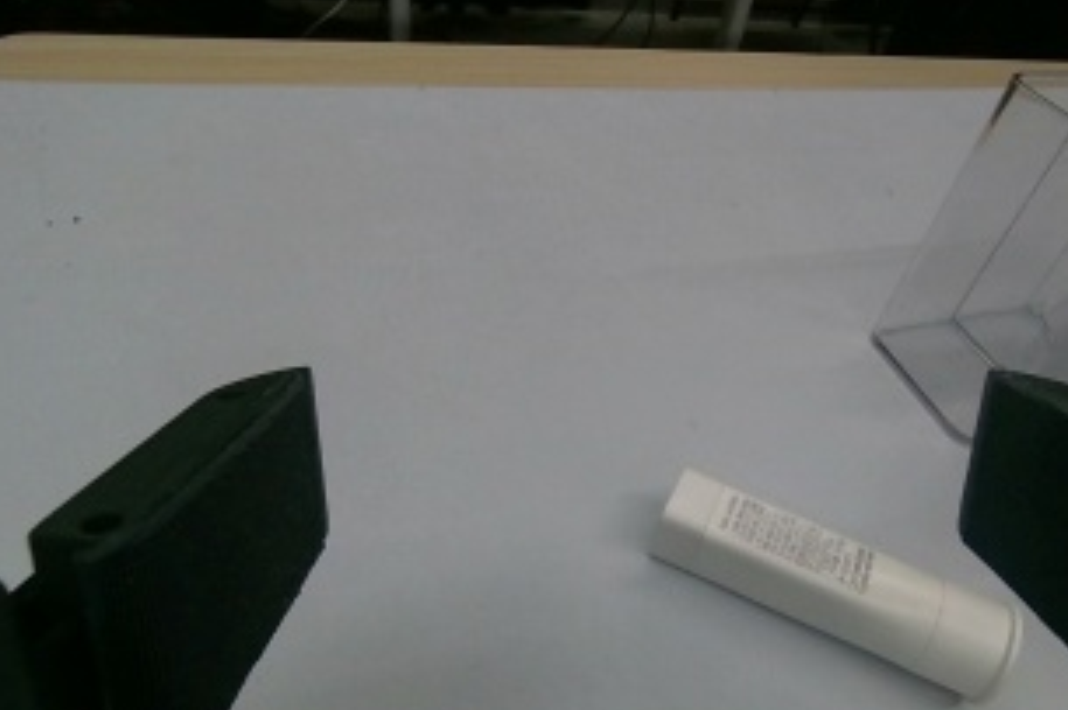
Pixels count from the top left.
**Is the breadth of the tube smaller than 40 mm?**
Yes

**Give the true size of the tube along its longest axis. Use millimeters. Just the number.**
90

